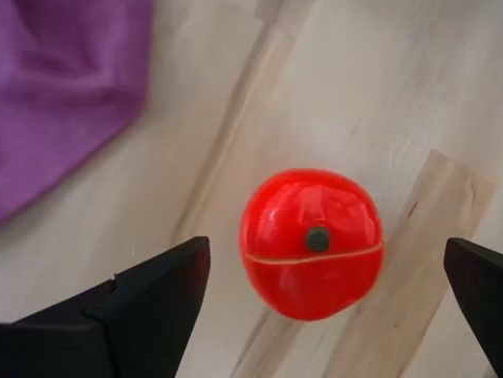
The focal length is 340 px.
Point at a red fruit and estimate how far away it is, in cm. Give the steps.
Location: (311, 257)
Edge pixels: (311, 169), (311, 320)
Apparent size = 320 - 169 = 151 px
Actual size ≈ 5.5 cm
Distance = focal length × actual size / apparent size = 340 × 5.5 / 151 = 12.4 cm
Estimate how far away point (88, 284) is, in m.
0.162
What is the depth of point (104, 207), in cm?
16.0
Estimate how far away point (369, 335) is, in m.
0.183
